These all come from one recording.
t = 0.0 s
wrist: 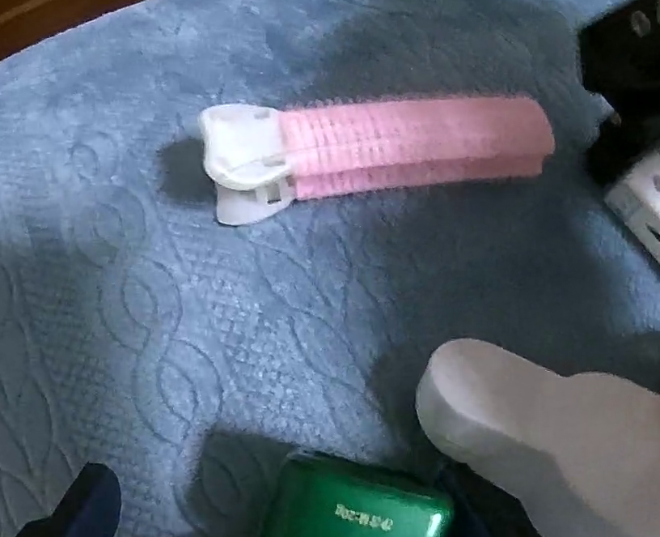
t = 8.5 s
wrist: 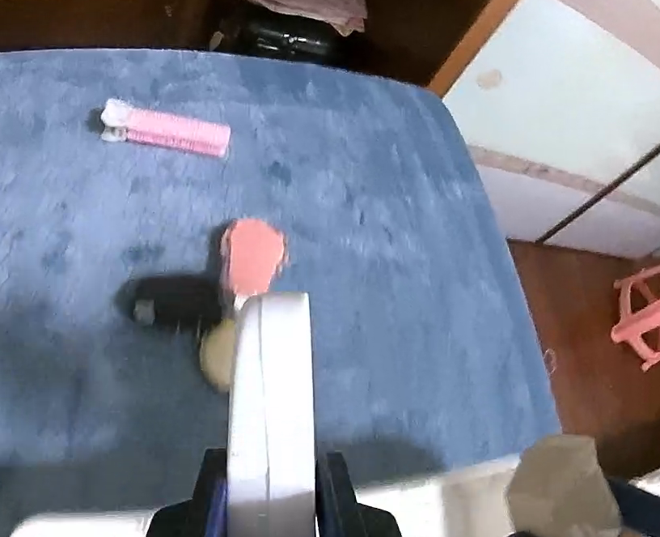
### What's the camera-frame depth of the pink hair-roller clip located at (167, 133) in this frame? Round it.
About 0.36 m

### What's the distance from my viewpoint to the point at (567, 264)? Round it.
About 1.61 m

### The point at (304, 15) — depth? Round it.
About 0.93 m

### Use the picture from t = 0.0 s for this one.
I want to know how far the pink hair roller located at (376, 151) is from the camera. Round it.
About 0.13 m

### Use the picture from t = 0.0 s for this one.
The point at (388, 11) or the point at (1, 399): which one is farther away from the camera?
The point at (388, 11)

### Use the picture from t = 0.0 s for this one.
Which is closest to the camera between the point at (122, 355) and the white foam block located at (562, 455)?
The white foam block located at (562, 455)

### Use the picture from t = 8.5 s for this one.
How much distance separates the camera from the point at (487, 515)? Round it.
About 0.31 m

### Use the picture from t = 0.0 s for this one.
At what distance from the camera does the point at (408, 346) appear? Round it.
About 0.13 m

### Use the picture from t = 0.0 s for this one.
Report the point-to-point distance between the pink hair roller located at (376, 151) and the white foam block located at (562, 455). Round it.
About 0.09 m

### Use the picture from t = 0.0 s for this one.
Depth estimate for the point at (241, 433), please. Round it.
About 0.12 m

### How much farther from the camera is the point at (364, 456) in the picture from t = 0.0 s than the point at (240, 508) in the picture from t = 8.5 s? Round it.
0.03 m

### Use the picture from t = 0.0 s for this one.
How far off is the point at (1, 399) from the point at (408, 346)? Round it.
About 0.12 m

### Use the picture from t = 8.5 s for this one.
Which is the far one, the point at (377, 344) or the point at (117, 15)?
The point at (117, 15)

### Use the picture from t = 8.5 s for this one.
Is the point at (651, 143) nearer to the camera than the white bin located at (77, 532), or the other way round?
The white bin located at (77, 532)

